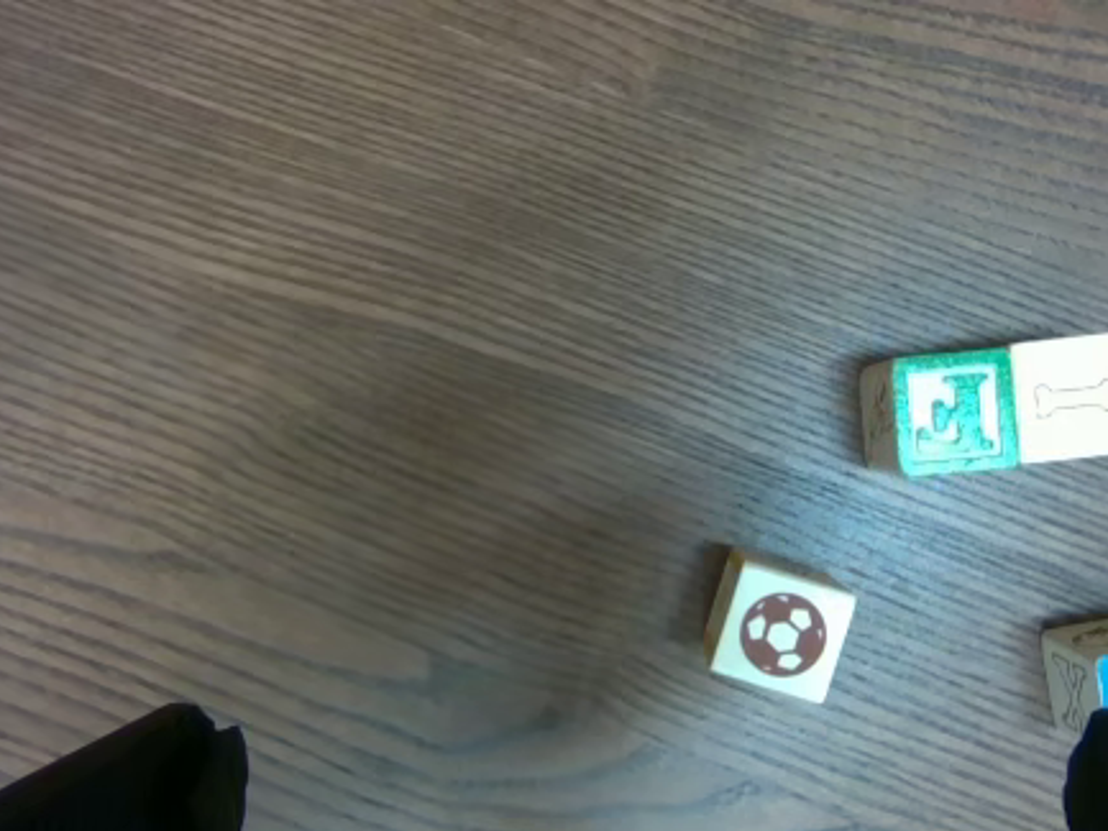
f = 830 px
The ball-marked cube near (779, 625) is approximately 1.3 inches in width.
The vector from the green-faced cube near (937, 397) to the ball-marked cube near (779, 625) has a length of 2.8 inches.
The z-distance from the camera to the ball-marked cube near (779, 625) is 8.3 inches.
